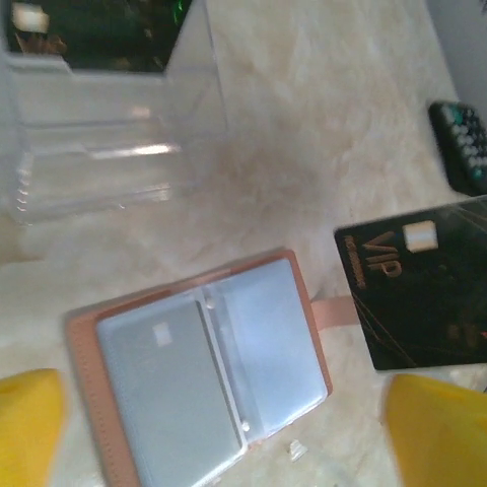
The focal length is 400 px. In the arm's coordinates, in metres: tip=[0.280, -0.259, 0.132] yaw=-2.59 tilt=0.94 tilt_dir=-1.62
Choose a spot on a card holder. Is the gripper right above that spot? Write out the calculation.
Card holder: pixel (207, 365)
Going straight down, the gripper lands at: (67, 375)
Error right in the picture ≈ 0.070 m
Error up in the picture ≈ 0.005 m
Picture right, in the arm's axes = (cos(yaw), sin(yaw)) = (cos(-2.59), sin(-2.59)) = (-0.852, -0.524)
Picture up, in the arm's axes = (-sin(yaw), cos(yaw)) = (0.524, -0.852)
Move = error right × picture right + error up × picture up = 0.070 × (-0.852, -0.524) + 0.005 × (0.524, -0.852) = (-0.057, -0.041) m
Target = tip + move = (0.280, -0.259) + (-0.057, -0.041) = (0.223, -0.300) m
Length of the move = √((-0.057)² + (-0.041)²) = 0.070 m
Lined up (within 0.02 m)? 0.070 ≥ 0.02, so no
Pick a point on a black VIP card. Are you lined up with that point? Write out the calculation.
Black VIP card: pixel (430, 294)
Going straight down, the gripper lands at: (67, 375)
Error right in the picture ≈ 0.086 m
Error up in the picture ≈ 0.031 m
Picture right, in the arm's axes = (cos(yaw), sin(yaw)) = (cos(-2.59), sin(-2.59)) = (-0.852, -0.524)
Picture up, in the arm's axes = (-sin(yaw), cos(yaw)) = (0.524, -0.852)
Move = error right × picture right + error up × picture up = 0.086 × (-0.852, -0.524) + 0.031 × (0.524, -0.852) = (-0.057, -0.071) m
Target = tip + move = (0.280, -0.259) + (-0.057, -0.071) = (0.223, -0.330) m
Length of the move = √((-0.057)² + (-0.071)²) = 0.091 m
Lined up (within 0.02 m)? 0.091 ≥ 0.02, so no
